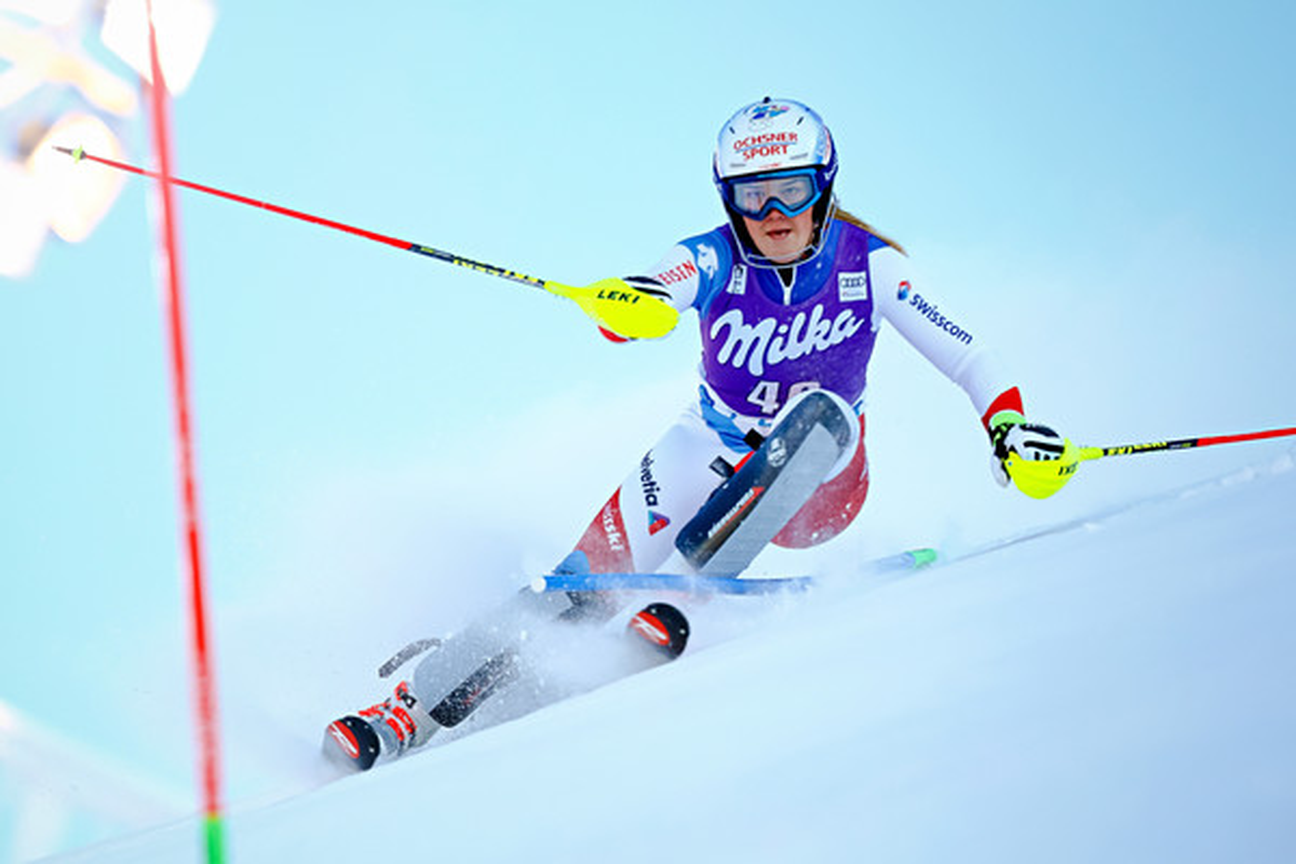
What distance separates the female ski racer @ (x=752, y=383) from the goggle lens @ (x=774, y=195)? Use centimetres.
35.2 cm
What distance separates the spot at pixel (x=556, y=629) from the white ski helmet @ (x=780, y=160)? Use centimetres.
90.7 cm
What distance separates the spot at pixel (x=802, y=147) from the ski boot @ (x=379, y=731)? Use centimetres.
123.1 cm
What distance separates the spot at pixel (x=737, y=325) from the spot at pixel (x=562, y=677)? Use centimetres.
77.8 cm
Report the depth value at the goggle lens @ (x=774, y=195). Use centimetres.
Roughly 301.4 cm from the viewpoint.
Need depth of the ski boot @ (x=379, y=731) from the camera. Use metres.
The depth is 2.645 m.
